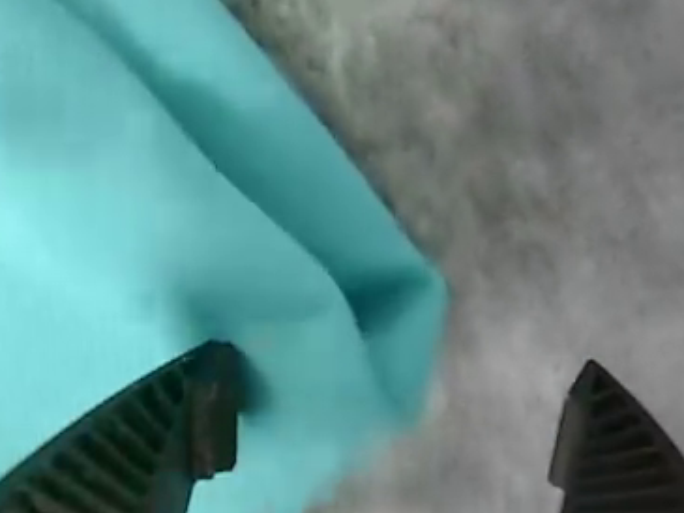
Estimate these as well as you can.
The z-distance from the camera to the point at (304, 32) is twelve centimetres.
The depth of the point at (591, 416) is eleven centimetres.
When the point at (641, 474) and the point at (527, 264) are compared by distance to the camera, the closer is the point at (641, 474).
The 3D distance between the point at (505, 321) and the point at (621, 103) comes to four centimetres.
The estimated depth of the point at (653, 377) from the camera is fifteen centimetres.
